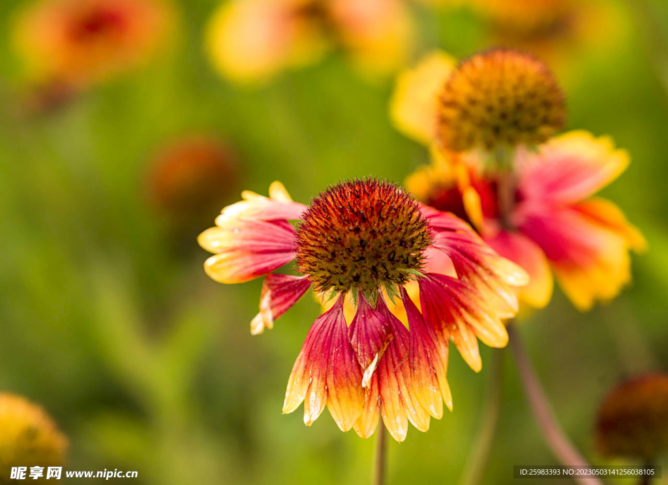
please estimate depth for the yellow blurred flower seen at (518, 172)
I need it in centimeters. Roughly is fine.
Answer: 20
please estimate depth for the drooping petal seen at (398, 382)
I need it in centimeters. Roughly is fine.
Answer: 16
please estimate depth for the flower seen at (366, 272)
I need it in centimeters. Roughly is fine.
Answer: 16
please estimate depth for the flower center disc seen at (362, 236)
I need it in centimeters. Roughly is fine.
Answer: 16
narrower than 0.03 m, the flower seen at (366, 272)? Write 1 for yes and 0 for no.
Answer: 0
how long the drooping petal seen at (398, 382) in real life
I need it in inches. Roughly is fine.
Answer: 1
